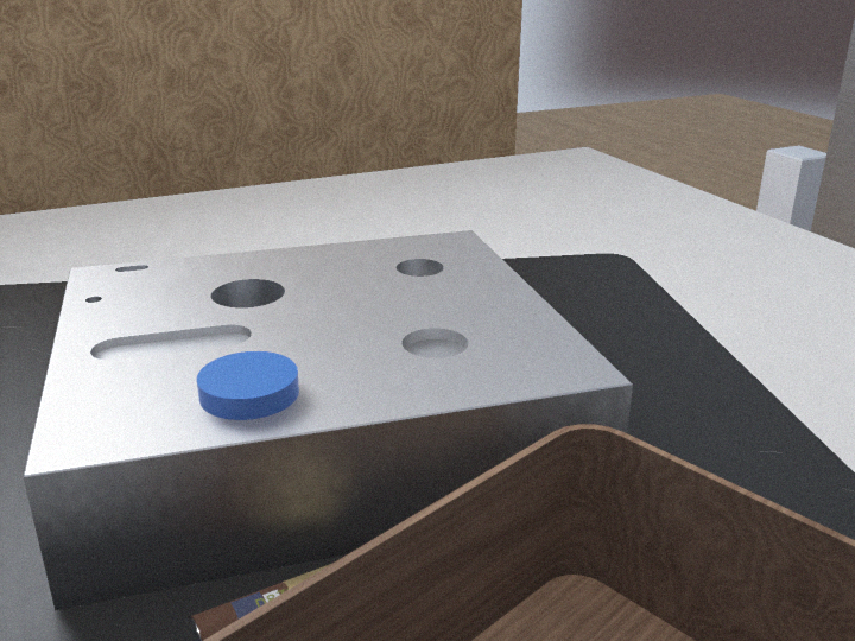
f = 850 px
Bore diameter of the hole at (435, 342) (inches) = 1.0
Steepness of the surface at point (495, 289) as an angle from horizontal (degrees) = 0
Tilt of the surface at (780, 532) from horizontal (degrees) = 90
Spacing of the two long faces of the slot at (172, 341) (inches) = 0.7
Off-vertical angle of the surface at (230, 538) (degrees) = 0
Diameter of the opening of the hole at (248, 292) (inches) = 1.2
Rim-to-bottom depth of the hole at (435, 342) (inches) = 0.2
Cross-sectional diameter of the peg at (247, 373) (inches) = 1.3
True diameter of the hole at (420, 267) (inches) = 0.8
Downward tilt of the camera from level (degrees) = 25
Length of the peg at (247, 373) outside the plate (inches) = 0.3
